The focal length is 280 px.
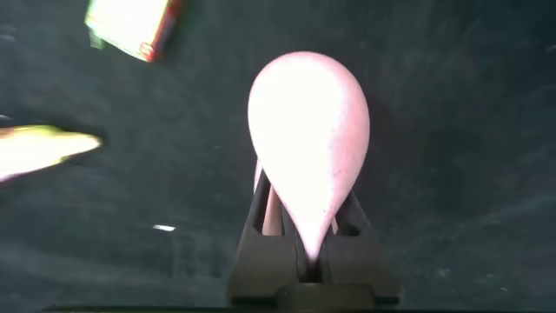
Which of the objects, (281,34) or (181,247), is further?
(181,247)

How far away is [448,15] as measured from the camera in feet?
0.434

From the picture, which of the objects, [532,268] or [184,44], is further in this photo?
[532,268]

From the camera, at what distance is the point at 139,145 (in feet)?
0.592

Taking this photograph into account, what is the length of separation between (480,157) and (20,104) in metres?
0.282

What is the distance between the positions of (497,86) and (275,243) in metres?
0.146

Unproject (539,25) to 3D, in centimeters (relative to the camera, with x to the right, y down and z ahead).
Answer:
(12.4, -6.3, 13.2)

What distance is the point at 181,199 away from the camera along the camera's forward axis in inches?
7.79

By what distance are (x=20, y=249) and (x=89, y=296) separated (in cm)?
7.0

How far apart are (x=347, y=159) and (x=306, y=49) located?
81 millimetres

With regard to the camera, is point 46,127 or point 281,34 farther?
point 46,127

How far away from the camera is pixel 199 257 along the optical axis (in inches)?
8.81

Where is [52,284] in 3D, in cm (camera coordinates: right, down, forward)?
(-20.4, 11.4, 25.4)

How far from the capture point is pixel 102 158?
7.38 inches

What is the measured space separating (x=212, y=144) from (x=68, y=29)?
98 mm

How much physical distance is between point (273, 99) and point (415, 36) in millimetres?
93

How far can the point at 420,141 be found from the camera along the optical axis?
0.535ft

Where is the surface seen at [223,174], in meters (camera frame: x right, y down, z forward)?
(-0.034, 0.010, 0.185)

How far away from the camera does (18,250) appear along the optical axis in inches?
9.28

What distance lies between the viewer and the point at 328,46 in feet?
0.470

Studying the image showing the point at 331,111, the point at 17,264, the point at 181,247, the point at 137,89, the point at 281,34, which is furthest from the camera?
the point at 17,264

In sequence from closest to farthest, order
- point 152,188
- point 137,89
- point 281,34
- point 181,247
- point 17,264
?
point 281,34 < point 137,89 < point 152,188 < point 181,247 < point 17,264

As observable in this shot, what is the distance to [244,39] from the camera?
14.5 centimetres
